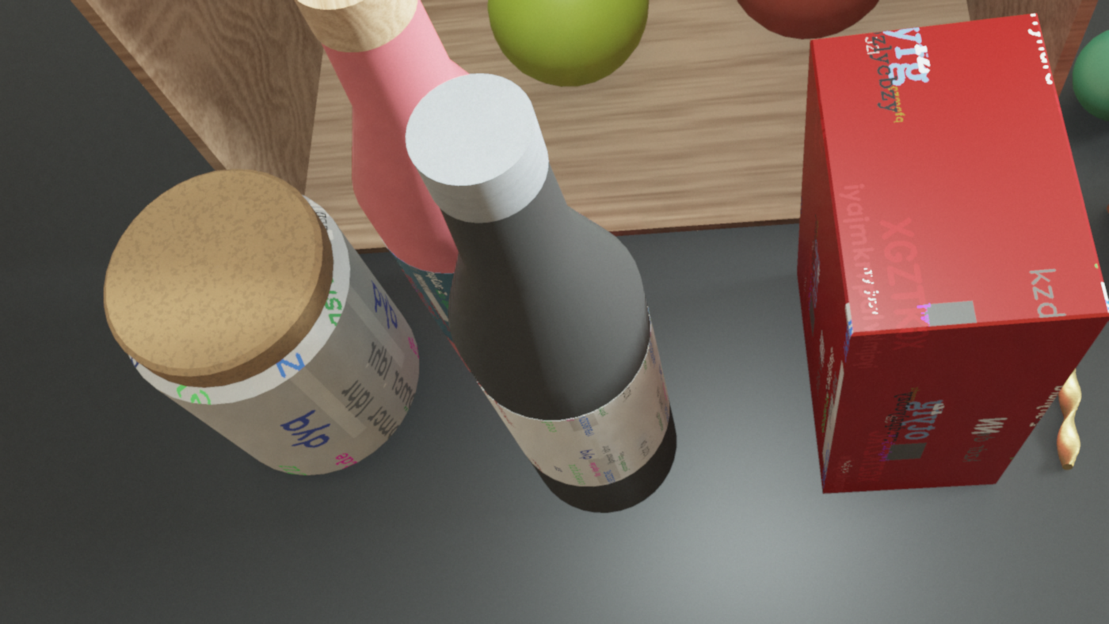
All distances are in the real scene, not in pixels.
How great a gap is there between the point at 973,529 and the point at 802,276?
11.5 centimetres

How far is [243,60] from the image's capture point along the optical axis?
0.468m

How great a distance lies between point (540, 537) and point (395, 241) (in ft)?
0.492

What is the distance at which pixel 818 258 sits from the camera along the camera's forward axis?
1.184 feet

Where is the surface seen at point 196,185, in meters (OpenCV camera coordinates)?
(-0.131, -0.046, 0.401)

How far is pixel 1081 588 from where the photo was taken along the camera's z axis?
399 mm

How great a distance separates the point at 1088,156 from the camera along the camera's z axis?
1.541 ft

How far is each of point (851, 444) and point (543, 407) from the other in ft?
0.375

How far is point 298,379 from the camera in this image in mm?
388

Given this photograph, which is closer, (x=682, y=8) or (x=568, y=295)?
(x=568, y=295)

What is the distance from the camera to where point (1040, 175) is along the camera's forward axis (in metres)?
0.297

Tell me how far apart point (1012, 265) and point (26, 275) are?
18.04 inches

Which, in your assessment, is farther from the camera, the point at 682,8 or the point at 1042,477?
the point at 682,8

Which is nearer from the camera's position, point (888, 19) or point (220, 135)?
point (220, 135)

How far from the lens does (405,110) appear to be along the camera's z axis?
0.308 meters

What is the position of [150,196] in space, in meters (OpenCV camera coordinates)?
(-0.202, -0.058, 0.549)

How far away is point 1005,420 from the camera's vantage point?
13.85 inches
